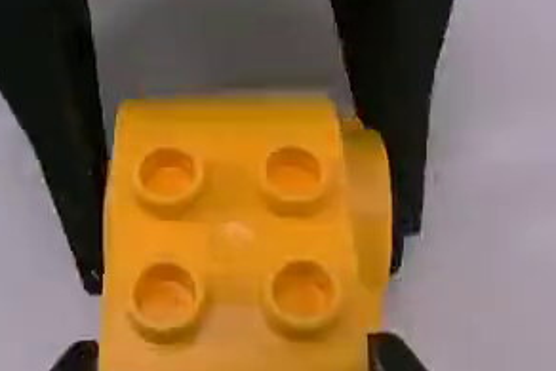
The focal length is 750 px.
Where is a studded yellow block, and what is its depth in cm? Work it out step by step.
Location: (246, 204)
Endpoints: (103, 322), (369, 331)
Span in pixels = √((369 - 103)² + (331 - 322)²) = 266 px
Actual span ≈ 3.2 cm
Distance = focal length · actual span / span in pixels = 750 · 3.2 / 266 = 9.0 cm
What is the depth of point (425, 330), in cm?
16.0
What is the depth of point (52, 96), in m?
0.134
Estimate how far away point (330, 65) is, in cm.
20.1
